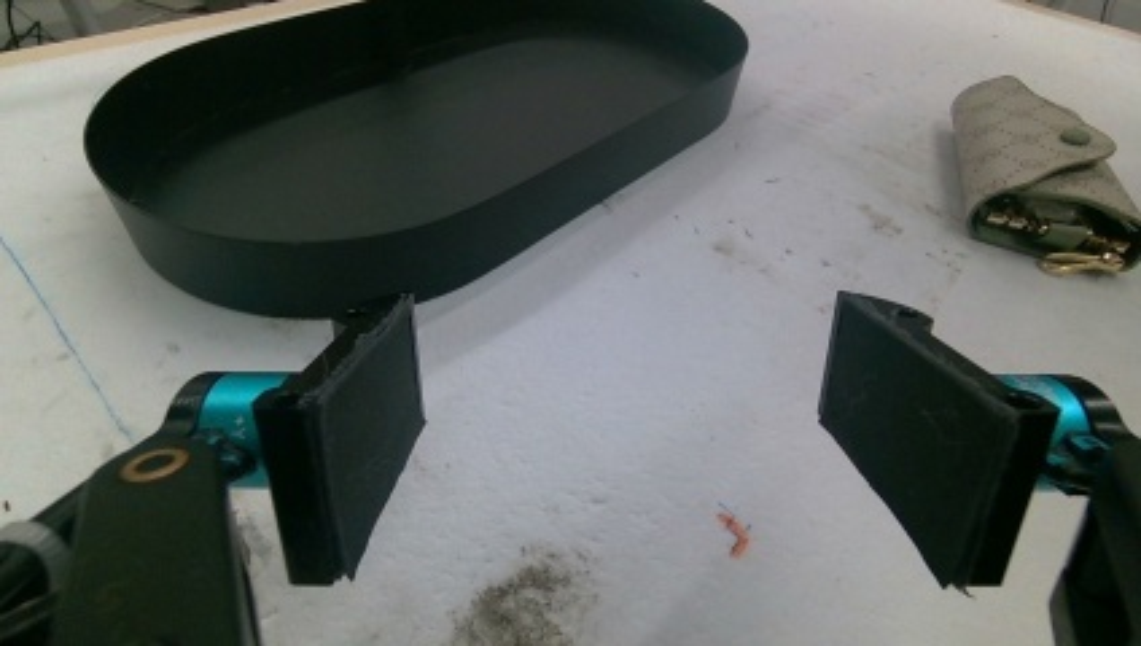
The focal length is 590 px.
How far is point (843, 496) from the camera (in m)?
0.153
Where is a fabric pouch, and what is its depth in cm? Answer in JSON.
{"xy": [1050, 208], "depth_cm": 22.7}
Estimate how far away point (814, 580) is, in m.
0.137
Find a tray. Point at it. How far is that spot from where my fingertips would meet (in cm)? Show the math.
Where the fingertips would meet: at (620, 362), depth ~ 11.4 cm
Tray: at (343, 154), depth ~ 24.1 cm
Forward = object depth - fingertip depth = 24.1 - 11.4 = 12.7 cm
Right of the fingertips ~ -10.4 cm
Down from the fingertips ~ -7.7 cm
Distance = sqrt(forward**2 + right**2 + down**2) = sqrt(12.7**2 + (-10.4)**2 + (-7.7)**2) = 18.1 cm
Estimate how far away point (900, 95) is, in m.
0.346
